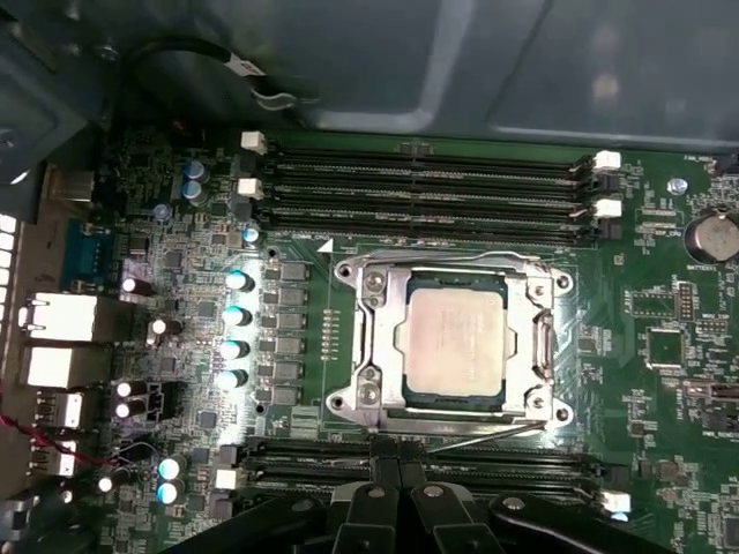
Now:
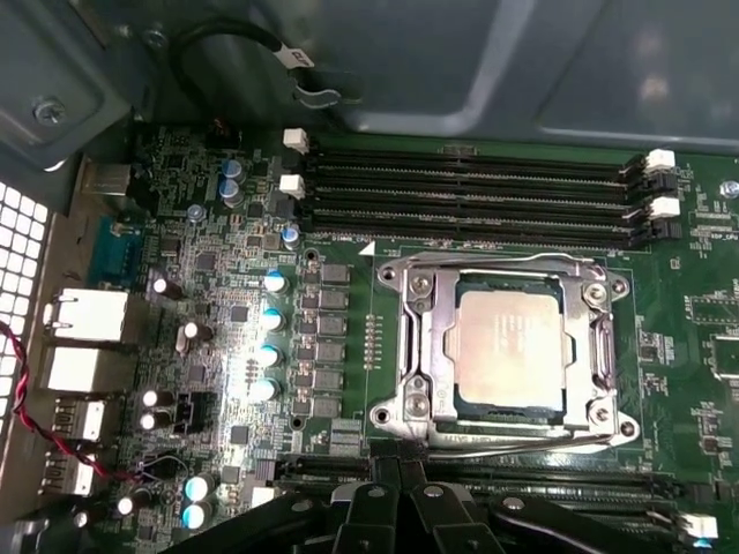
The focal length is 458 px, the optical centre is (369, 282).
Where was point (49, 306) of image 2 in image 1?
[23, 309]
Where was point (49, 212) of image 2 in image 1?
[17, 222]
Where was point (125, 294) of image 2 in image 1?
[95, 297]
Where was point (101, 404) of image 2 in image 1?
[78, 396]
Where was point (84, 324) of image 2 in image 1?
[57, 326]
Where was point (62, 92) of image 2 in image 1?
[16, 117]
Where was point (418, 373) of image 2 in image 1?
[370, 364]
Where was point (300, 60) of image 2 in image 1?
[250, 70]
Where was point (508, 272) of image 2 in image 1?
[458, 270]
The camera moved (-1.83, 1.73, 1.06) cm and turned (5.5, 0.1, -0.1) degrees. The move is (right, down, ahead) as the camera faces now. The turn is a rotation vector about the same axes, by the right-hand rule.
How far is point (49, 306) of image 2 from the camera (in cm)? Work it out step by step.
Same point in image 1: (23, 309)
Lens distortion: small
With the camera's turn undone = (23, 309) rotated by (-5.5, -0.1, 0.1) degrees = (18, 353)
Parallax in y = 353 - 306 = 47 px
Pixels from centre = 353 - 282 = 71 px
Depth = (focal length * move down - pixels from centre * move ahead) / parallax = (458 * 1.73 - 71 * 1.06) / 47 = (792.34 - 75.26) / 47 = 717.08 / 47 = 15.3 cm
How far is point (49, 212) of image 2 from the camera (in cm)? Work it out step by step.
Same point in image 1: (17, 222)
Lens distortion: small
With the camera's turn undone = (17, 222) rotated by (-5.5, -0.1, 0.1) degrees = (19, 266)
Parallax in y = 266 - 212 = 54 px
Pixels from centre = 266 - 282 = -16 px
Depth = (focal length * move down - pixels from centre * move ahead) / parallax = (458 * 1.73 - (-16) * 1.06) / 54 = (792.34 - (-16.96)) / 54 = 809.3 / 54 = 15.0 cm
